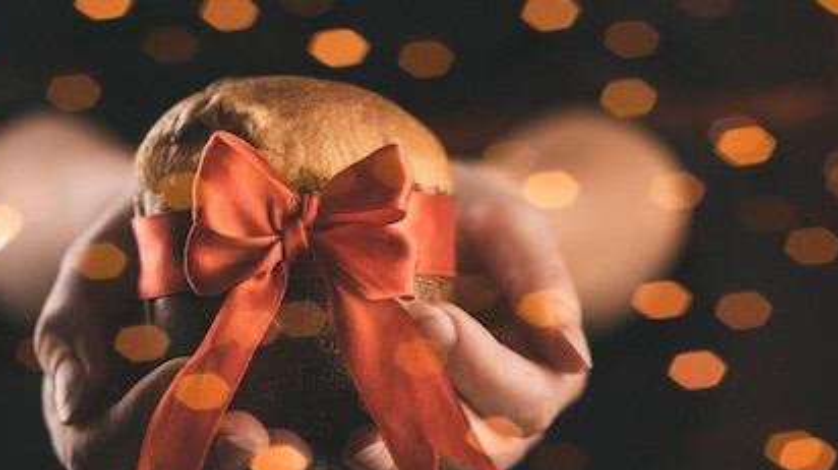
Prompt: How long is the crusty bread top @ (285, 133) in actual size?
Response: 9.2 cm

